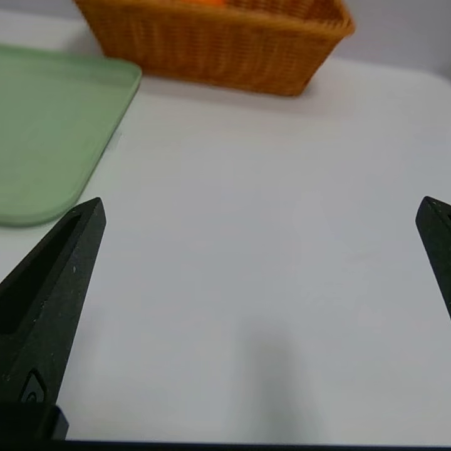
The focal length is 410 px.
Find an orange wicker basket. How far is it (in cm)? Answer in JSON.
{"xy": [250, 44], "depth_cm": 39.9}
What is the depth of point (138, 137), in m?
0.35
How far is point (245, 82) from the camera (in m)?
0.44
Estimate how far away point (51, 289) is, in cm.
8.6
